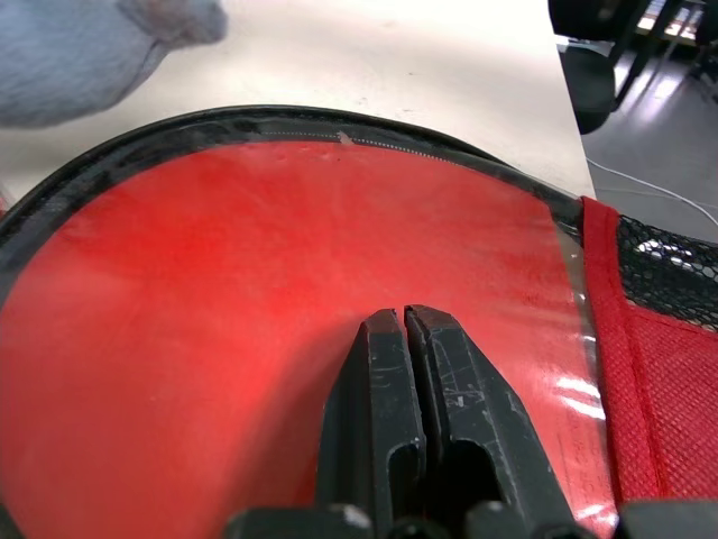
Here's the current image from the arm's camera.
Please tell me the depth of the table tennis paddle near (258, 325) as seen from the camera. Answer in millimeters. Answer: 107
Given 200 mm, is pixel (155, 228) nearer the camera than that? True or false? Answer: True.
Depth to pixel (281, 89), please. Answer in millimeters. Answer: 198
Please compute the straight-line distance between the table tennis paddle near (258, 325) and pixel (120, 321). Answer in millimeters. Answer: 32
